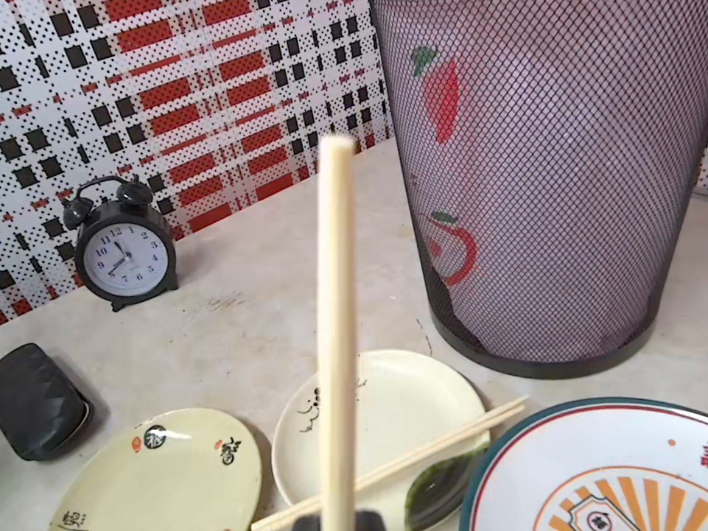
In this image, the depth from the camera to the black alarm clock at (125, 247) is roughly 53.9 cm.
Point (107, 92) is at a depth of 61.8 cm.
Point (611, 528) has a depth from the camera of 28.7 cm.
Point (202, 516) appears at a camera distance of 33.5 cm.
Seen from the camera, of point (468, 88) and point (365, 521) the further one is point (468, 88).
